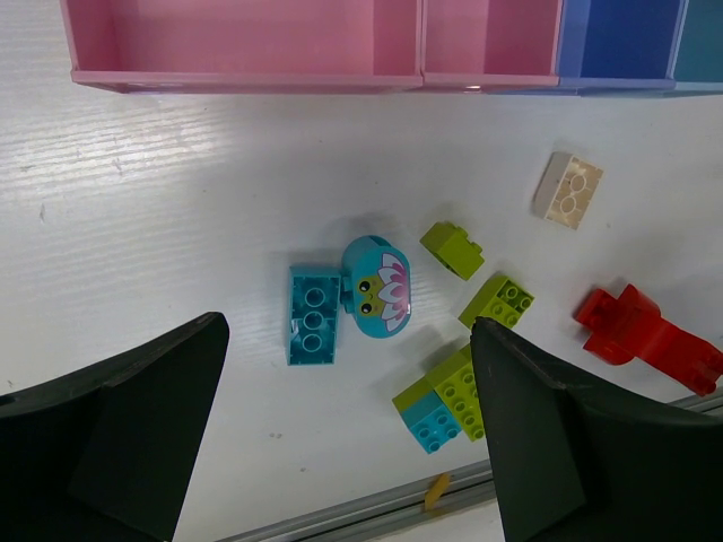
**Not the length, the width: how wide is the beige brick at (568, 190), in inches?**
1.4

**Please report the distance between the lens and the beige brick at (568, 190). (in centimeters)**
31.0

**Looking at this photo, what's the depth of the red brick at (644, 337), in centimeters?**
30.7

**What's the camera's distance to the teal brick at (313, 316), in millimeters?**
294

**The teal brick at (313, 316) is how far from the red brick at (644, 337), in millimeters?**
231

